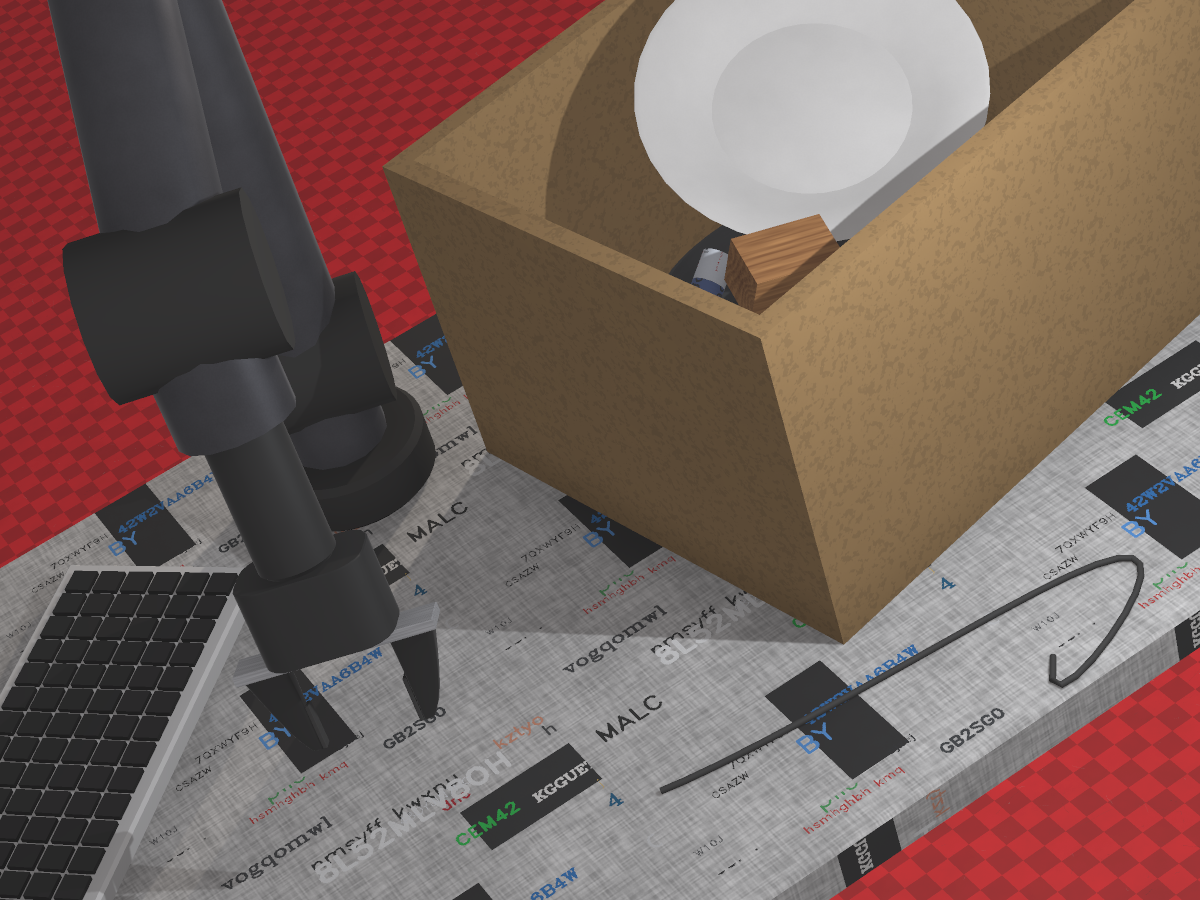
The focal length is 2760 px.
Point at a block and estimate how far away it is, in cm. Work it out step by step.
Position in the image: (776, 260)
Edge pixels: (730, 289), (819, 215)
Apparent size = sqrt((819 - 730)^2 + (289 - 215)^2) = 116 px
True size ≈ 6.2 cm
Depth = focal length * true size / apparent size = 2760 * 6.2 / 116 = 147.5 cm
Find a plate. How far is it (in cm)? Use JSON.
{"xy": [807, 105], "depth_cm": 156.2}
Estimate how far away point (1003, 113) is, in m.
1.444
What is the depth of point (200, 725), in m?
1.574
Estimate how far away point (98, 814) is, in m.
1.516
